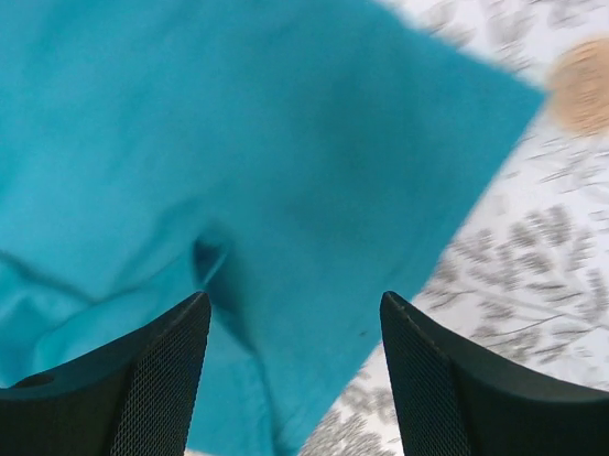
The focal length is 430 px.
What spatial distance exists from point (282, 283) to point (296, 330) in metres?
0.030

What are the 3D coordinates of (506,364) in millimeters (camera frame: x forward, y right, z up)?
(85, 40, -27)

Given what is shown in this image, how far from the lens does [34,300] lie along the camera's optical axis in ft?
0.808

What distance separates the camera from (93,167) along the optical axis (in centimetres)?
22.5

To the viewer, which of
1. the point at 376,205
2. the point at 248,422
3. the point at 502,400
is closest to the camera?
the point at 502,400

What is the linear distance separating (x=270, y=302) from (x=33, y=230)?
0.459ft

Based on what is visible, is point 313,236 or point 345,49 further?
point 313,236

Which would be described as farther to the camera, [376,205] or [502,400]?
[376,205]

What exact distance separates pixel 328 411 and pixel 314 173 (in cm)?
14.6

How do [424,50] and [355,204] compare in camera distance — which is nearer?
[424,50]

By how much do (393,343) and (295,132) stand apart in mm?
118

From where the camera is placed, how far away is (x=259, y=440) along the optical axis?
264mm

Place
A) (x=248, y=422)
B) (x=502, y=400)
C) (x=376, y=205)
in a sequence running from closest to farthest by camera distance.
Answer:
(x=502, y=400)
(x=376, y=205)
(x=248, y=422)

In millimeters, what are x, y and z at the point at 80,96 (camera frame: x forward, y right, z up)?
(215, -112, 66)

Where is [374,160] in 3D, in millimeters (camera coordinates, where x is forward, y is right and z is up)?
(211, 34, 32)

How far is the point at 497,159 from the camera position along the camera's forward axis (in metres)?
0.205

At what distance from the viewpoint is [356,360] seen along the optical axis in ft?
0.808

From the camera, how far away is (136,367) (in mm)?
83

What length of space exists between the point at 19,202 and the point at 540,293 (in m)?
0.285

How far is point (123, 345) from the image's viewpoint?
0.309 feet

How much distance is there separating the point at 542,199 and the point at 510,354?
0.087 m

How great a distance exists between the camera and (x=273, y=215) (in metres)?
0.224

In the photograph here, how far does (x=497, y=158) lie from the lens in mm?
205
